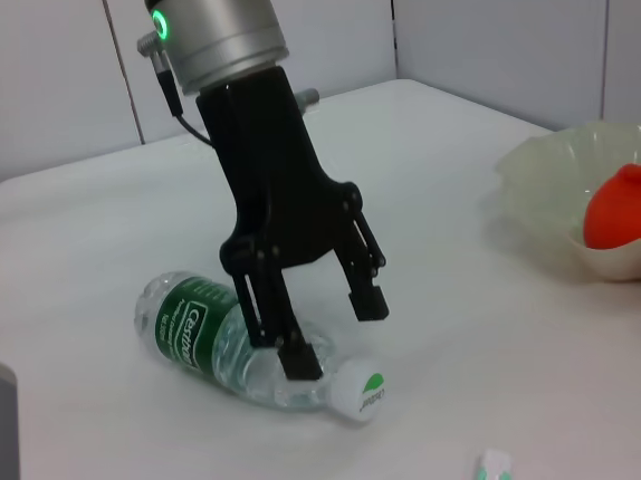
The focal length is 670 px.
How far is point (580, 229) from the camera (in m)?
0.55
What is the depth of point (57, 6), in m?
0.82
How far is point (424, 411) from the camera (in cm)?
39.6
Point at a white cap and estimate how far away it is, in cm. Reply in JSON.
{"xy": [356, 391], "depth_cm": 37.8}
